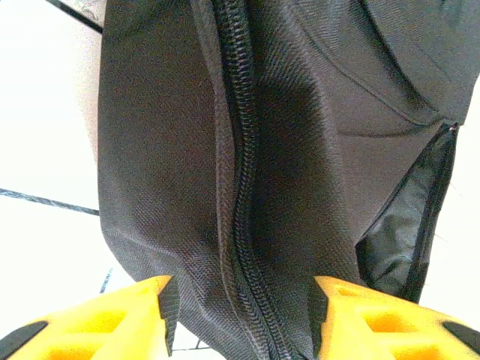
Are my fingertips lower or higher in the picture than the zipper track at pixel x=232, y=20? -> Lower
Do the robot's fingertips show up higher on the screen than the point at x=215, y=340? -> Yes
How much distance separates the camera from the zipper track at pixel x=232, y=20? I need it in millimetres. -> Around 98 millimeters
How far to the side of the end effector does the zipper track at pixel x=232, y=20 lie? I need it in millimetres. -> Left 4 millimeters
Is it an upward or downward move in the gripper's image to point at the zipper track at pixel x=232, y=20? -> Up
